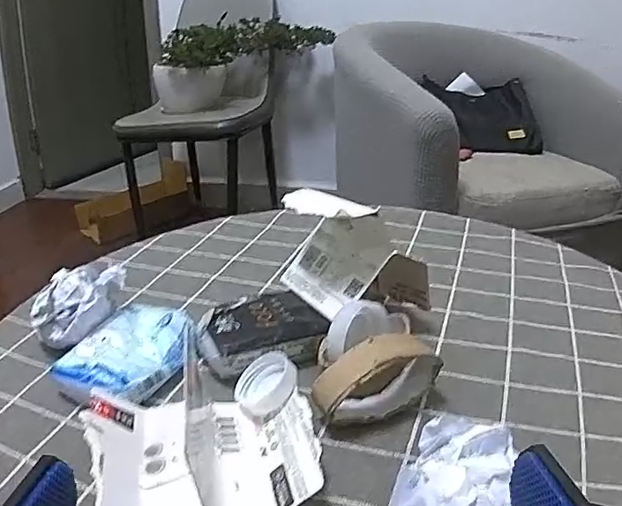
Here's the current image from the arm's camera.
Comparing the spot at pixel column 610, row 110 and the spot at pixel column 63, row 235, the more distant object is the spot at pixel column 63, row 235.
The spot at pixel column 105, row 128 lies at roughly 2635 millimeters from the camera.
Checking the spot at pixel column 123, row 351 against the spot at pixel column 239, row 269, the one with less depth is the spot at pixel column 123, row 351.
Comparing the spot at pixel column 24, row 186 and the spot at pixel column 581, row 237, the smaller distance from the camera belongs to the spot at pixel column 581, row 237.
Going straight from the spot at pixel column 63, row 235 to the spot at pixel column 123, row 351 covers 1795 millimeters.
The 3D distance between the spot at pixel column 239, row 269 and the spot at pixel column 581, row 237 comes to 988 millimeters.
